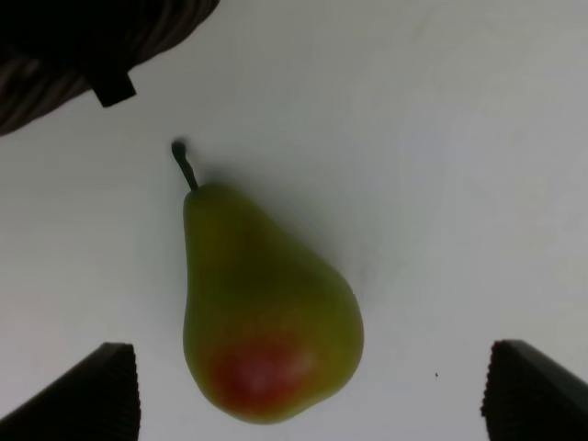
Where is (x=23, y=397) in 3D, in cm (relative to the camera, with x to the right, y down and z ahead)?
(-12.7, 8.5, 26.6)

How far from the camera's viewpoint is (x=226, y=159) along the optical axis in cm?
23.6

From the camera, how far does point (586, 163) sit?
243mm

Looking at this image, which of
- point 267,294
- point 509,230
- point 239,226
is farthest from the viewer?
point 509,230

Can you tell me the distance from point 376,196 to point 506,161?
0.06 m

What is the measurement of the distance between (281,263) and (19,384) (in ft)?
0.48

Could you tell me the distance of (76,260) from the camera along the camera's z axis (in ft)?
0.81

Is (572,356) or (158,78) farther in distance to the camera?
(572,356)

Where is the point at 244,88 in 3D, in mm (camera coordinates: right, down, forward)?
(-20, -53, 228)

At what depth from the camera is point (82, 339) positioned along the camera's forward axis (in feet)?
0.85

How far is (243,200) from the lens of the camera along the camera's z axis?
0.24m

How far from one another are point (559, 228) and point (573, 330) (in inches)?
2.06

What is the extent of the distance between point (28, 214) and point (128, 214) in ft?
0.14

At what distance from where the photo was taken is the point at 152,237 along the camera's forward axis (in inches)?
9.66

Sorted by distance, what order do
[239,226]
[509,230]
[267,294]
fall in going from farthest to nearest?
[509,230] > [239,226] > [267,294]

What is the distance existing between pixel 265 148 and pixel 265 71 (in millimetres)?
31

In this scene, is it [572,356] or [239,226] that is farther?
[572,356]

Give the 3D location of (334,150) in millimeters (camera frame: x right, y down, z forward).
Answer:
(18, -29, 237)

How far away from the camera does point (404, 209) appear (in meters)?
0.25

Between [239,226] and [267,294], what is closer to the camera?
[267,294]

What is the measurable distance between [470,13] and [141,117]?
138 mm

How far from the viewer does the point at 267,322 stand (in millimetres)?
192

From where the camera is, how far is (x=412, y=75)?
22.8 cm
